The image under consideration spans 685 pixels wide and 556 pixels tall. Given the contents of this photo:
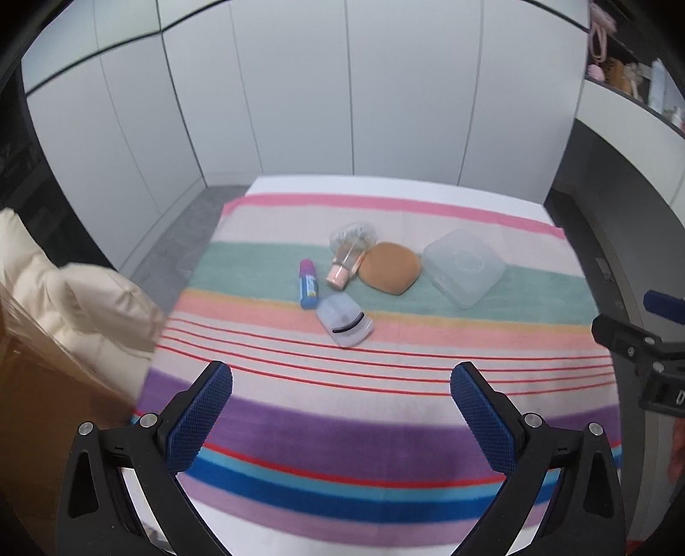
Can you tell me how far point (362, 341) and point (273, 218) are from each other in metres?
0.221

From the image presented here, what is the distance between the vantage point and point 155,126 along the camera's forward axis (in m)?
0.832

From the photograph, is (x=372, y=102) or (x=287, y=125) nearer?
(x=372, y=102)

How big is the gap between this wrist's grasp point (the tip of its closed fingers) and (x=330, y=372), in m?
0.098

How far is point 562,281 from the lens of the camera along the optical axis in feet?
0.863

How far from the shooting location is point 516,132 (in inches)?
27.81

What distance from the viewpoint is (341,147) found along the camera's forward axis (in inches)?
39.52

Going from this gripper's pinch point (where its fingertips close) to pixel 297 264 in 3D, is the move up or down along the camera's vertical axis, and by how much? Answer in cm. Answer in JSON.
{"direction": "up", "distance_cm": 6.2}

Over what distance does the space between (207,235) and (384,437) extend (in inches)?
44.85

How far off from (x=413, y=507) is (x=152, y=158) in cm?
144.5

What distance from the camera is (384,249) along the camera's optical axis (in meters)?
0.281

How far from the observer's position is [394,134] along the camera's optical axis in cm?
90.0

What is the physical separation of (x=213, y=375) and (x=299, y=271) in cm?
20.8

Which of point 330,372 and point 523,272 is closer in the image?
point 330,372

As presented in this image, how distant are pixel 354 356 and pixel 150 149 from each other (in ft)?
4.320

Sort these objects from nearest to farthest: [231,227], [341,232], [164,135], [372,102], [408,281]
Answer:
[408,281] → [341,232] → [231,227] → [372,102] → [164,135]

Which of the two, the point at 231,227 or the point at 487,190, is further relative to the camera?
the point at 487,190

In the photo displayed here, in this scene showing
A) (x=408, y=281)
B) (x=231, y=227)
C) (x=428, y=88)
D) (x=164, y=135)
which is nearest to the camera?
(x=408, y=281)

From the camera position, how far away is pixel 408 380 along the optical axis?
0.697ft

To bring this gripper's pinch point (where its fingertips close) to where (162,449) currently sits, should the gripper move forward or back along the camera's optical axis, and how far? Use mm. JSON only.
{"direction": "back", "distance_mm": 78}

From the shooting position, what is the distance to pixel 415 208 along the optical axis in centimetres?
35.2

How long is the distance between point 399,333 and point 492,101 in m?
0.970

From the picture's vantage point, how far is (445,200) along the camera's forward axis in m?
0.364

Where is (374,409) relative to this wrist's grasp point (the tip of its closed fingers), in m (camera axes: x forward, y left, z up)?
(0.068, -0.028, -0.065)

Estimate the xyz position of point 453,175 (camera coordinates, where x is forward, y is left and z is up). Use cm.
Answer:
(96.7, -47.9, 47.9)

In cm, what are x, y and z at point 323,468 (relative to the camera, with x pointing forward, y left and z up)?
(17.1, 1.3, -14.1)

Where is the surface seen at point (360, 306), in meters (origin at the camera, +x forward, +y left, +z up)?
(0.240, -0.018, -0.016)
